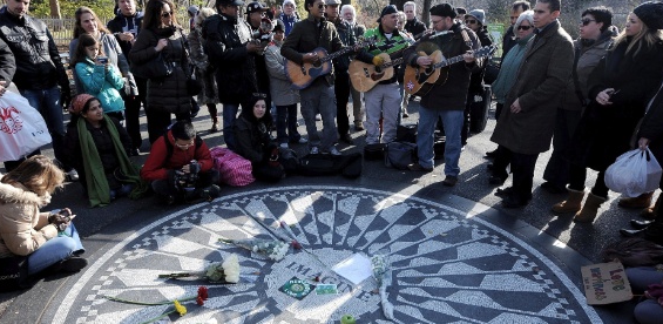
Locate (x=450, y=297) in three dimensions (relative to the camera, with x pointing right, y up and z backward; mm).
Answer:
(943, -1079, -3536)

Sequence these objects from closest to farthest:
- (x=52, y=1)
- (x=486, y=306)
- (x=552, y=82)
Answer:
(x=486, y=306) < (x=552, y=82) < (x=52, y=1)

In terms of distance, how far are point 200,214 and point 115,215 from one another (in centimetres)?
93

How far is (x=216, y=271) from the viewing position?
12.0ft

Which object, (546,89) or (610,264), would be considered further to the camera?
(546,89)

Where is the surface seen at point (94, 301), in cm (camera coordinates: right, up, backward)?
(-184, -108, -342)

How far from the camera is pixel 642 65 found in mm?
4058

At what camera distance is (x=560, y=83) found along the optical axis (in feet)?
14.4

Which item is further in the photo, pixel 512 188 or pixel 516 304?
pixel 512 188

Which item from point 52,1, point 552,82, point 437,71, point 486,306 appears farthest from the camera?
point 52,1

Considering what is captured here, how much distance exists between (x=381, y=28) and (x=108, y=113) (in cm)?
380

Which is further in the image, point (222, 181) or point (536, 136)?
point (222, 181)

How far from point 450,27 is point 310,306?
3.75 m

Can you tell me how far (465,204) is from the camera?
5181 millimetres

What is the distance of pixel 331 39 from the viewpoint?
6203 mm

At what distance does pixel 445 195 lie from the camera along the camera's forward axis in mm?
5410

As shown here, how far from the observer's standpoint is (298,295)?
3.52m

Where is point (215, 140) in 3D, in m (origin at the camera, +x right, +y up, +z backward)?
(-1.94, 0.36, -7.38)

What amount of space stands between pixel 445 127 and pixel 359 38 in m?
3.29

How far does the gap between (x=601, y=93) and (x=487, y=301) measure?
2364 mm

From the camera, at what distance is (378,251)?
166 inches

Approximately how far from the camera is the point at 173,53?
5561mm

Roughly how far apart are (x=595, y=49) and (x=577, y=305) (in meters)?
2.74
